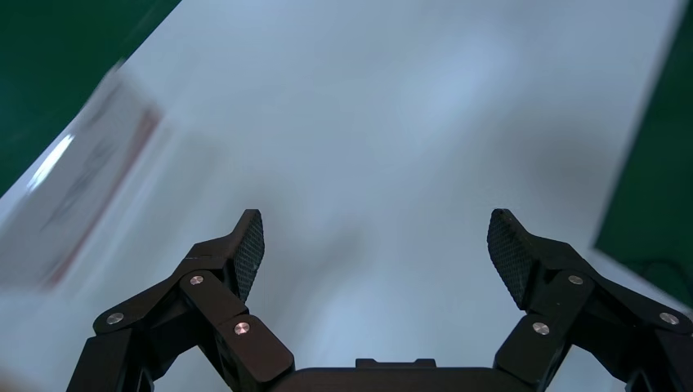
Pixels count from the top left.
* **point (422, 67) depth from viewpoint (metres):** 0.438
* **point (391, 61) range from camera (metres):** 0.436
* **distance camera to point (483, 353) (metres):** 0.399
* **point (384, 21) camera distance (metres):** 0.447
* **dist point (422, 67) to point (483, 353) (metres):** 0.345
